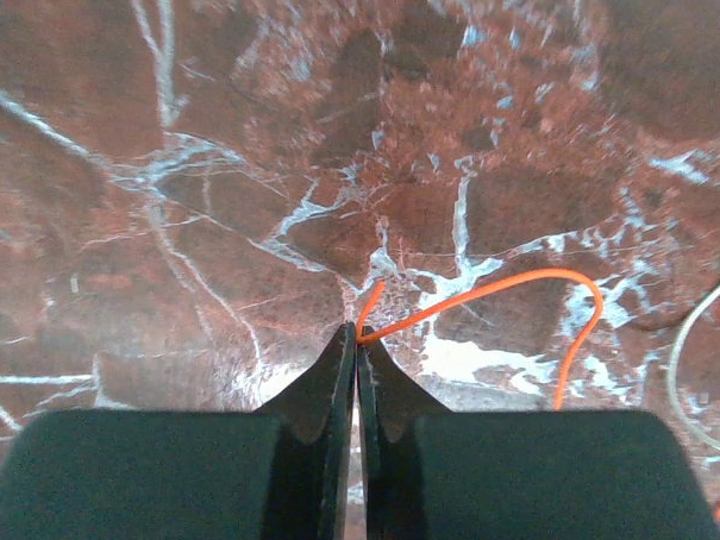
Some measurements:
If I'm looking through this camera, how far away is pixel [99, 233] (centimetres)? Approximately 17.1 cm.
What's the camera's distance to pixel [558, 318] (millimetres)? Approximately 173 mm.
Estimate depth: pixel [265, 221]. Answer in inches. Approximately 6.6 in.
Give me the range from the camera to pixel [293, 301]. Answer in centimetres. Approximately 17.5 cm.
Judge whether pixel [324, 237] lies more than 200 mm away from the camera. No.
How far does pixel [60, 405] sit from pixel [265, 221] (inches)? Approximately 4.7 in.
